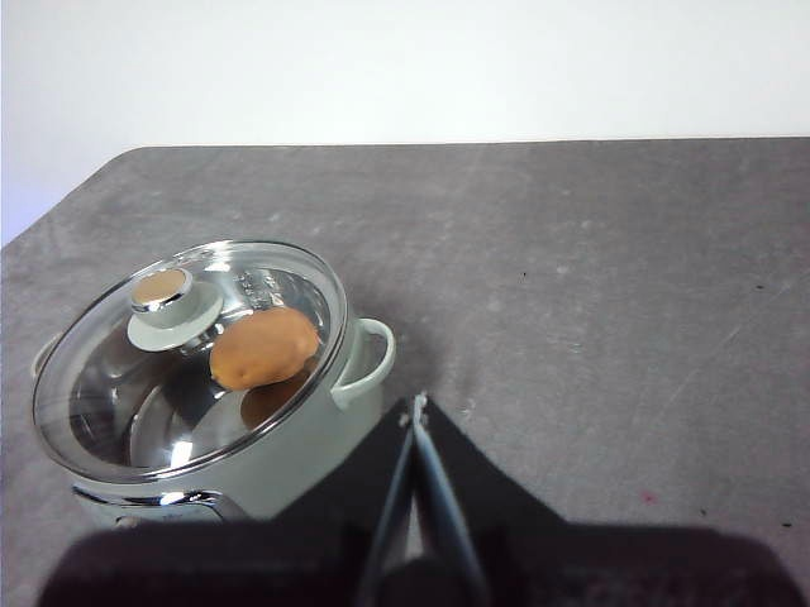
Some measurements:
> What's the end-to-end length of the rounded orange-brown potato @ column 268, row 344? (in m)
Looks like 0.088 m.
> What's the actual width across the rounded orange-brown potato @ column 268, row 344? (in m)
Approximately 0.060 m.
